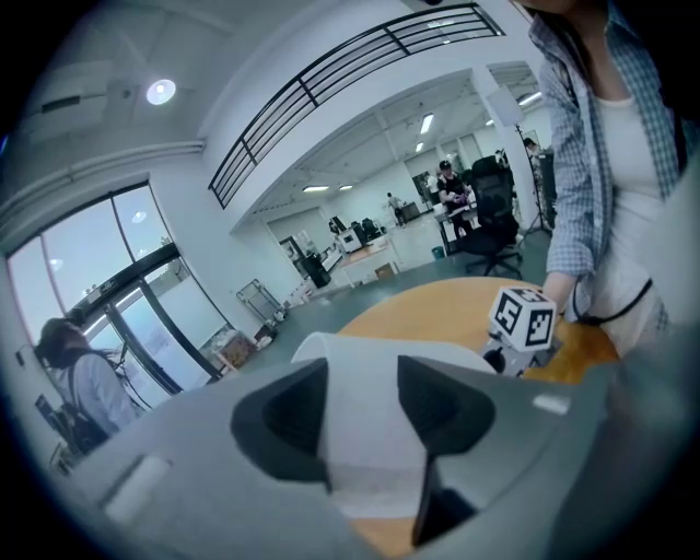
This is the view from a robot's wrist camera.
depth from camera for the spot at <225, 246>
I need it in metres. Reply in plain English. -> From the viewpoint of this photo, the spot at <225, 246> is 3.00 meters away.
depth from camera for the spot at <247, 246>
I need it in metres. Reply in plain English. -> From the viewpoint of this photo, the spot at <247, 246> is 3.45 meters away.
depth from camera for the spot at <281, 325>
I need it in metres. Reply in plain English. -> From the viewpoint of this photo, the spot at <281, 325> is 3.27 meters away.
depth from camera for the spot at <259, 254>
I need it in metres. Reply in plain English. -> From the viewpoint of this photo, the spot at <259, 254> is 3.66 meters away.
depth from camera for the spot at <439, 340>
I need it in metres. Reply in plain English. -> From the viewpoint of this photo, the spot at <439, 340> is 0.47 meters away.
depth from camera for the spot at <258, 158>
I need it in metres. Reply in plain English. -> From the viewpoint of this photo, the spot at <258, 158> is 2.26 meters away.
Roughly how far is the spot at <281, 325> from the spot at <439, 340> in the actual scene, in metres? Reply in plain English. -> The distance separating the spot at <281, 325> and the spot at <439, 340> is roughly 3.46 meters.
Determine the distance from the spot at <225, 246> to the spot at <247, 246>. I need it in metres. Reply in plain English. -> Between the spot at <225, 246> and the spot at <247, 246>, the distance is 0.52 meters.
